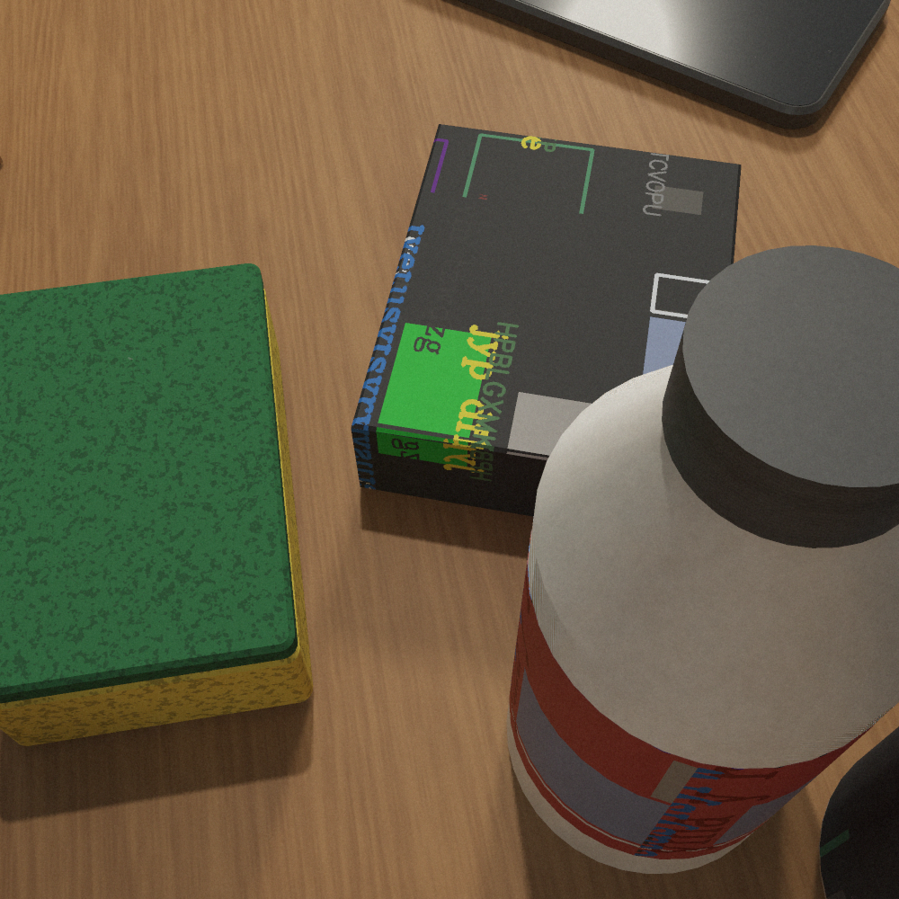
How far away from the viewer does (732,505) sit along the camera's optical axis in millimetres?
111

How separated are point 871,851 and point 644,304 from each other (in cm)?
12.0

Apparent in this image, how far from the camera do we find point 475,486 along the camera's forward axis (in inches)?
9.26

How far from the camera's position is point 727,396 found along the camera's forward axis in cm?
10.6

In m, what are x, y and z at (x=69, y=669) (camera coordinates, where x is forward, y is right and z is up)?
(0.191, -0.068, -0.039)

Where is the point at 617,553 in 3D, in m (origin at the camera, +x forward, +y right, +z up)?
(0.127, 0.020, -0.012)

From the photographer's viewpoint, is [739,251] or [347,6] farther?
[347,6]

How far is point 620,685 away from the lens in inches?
5.15

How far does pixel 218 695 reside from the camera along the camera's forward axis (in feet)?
0.68

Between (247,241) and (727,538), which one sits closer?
(727,538)

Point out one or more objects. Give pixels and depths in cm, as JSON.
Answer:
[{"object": "box", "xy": [529, 305], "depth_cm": 24.0}]

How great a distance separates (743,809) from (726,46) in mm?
233

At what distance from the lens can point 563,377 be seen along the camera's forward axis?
0.23 metres

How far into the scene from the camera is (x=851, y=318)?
0.11 metres

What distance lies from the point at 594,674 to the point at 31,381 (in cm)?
14.4

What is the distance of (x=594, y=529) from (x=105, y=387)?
130 millimetres

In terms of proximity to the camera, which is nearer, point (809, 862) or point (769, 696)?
point (769, 696)

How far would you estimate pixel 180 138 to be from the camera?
0.31m
